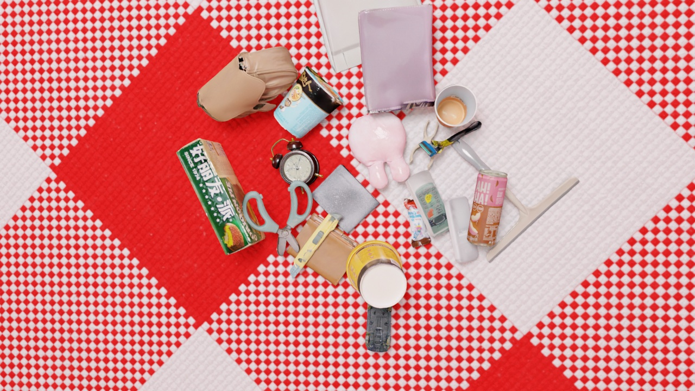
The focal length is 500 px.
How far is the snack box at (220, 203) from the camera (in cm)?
105.2
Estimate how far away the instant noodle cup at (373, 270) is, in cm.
100.5
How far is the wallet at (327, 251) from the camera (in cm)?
107.2
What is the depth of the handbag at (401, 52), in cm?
99.1
